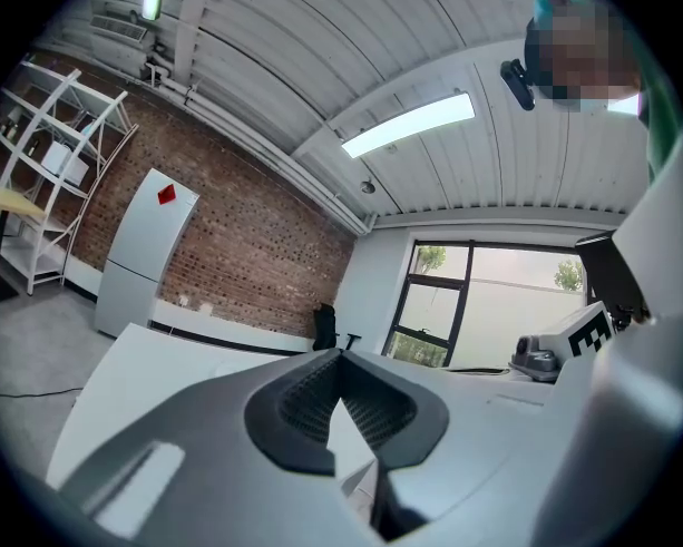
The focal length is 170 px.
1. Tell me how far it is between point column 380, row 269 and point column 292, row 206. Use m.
Somewhere around 1.67 m.
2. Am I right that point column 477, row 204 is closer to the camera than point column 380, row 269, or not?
Yes
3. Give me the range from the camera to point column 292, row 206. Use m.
2.29 m from the camera.
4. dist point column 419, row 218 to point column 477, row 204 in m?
My estimate is 0.85 m.
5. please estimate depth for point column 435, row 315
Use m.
Maybe 2.12 m.
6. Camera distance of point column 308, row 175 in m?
That's 1.96 m.
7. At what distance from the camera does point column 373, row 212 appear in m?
I'd estimate 2.91 m.
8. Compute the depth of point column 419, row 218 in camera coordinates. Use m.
Close to 2.37 m.
